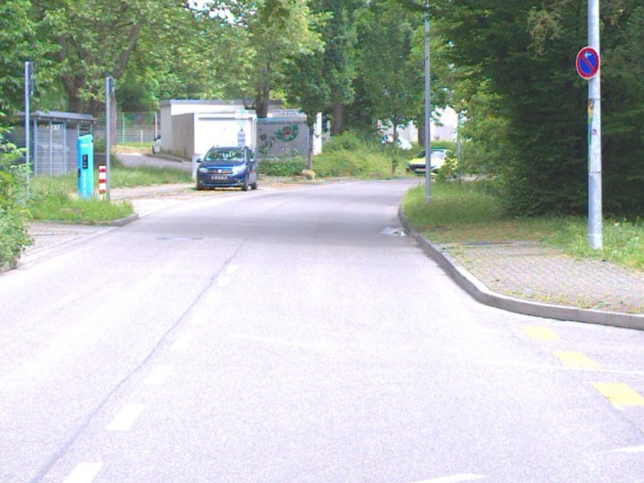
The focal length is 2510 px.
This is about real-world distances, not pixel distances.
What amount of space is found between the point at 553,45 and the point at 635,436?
32.3 meters

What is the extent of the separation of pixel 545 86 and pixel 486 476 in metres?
35.2

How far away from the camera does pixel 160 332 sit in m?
21.8

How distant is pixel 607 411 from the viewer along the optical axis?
15779 millimetres

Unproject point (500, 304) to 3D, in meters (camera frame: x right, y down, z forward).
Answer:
(1.89, 0.66, 26.61)

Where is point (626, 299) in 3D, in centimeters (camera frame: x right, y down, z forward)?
(307, 58, 2522)

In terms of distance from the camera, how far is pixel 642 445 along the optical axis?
13.8m

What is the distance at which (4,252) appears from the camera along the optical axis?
28.3m

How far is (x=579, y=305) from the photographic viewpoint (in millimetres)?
24601

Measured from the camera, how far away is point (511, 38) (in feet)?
156

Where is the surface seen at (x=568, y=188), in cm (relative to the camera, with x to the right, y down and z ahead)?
(479, -101, 4868)

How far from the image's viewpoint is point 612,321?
23834 millimetres

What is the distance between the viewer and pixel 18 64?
2241 inches

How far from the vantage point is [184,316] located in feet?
77.7
